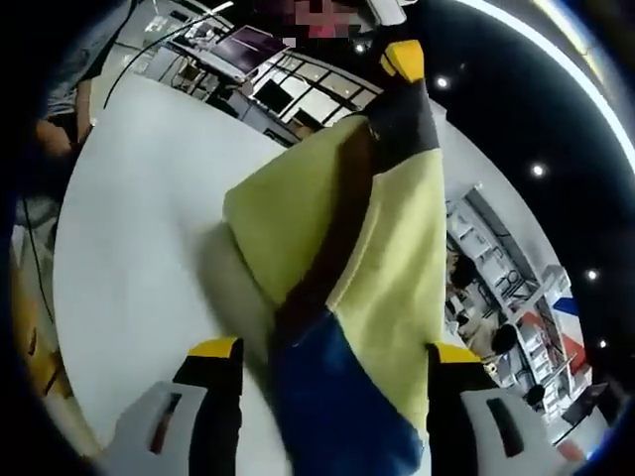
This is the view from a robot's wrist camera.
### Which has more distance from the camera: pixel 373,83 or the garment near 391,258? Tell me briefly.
Between the garment near 391,258 and pixel 373,83, the object deeper in the scene is pixel 373,83.

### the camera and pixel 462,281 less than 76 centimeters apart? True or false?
False

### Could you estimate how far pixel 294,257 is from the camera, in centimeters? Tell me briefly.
The distance from the camera to pixel 294,257 is 15.6 centimeters.

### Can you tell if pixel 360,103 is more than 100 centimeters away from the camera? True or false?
True

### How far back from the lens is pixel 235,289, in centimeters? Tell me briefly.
Pixel 235,289 lies at roughly 15.3 centimeters from the camera.

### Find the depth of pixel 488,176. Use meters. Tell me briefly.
From where the picture was taken, pixel 488,176 is about 2.185 meters away.

